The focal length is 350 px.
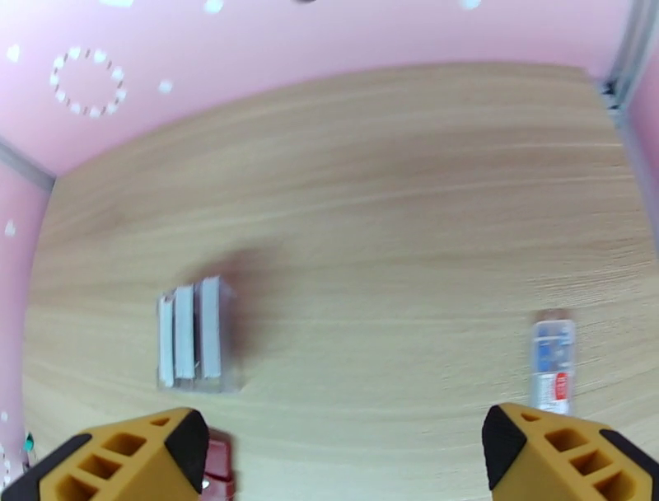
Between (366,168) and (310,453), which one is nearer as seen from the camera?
(310,453)

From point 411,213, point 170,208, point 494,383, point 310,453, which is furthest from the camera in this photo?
point 170,208

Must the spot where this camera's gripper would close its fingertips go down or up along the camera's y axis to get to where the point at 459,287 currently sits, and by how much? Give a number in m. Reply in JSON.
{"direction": "up", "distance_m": 0.023}

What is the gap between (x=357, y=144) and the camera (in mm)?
379

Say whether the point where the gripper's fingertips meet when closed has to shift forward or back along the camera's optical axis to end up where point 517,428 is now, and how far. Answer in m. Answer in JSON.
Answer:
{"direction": "back", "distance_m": 0.018}

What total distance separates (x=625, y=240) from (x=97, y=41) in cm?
71.2

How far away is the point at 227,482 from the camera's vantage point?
286mm

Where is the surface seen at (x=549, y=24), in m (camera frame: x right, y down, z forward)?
(0.262, -0.296, 0.289)

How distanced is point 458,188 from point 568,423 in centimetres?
29.4

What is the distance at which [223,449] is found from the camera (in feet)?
0.99

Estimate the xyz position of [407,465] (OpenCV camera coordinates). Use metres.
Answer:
(0.059, 0.183, 0.264)

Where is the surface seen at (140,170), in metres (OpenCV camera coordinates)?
(-0.328, -0.145, 0.480)

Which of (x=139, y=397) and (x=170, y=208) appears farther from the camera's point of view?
(x=170, y=208)

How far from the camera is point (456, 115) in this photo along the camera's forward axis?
35.9cm

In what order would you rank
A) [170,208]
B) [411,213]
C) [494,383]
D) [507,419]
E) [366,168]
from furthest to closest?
[170,208] → [366,168] → [411,213] → [494,383] → [507,419]

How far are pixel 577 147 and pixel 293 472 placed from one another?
0.46 m

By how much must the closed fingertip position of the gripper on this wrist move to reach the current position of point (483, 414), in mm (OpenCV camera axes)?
(123, 87, 172)

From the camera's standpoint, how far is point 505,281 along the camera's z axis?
293mm

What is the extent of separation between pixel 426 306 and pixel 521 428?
0.24 m

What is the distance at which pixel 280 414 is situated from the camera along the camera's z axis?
1.009ft

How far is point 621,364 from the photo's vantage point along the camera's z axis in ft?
0.76

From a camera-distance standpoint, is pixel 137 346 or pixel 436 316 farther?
pixel 137 346

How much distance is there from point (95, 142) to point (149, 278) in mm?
376

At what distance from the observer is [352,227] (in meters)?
0.35

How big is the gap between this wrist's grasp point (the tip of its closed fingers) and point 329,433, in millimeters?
230

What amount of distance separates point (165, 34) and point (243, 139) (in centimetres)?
19.9

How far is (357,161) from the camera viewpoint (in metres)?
0.37
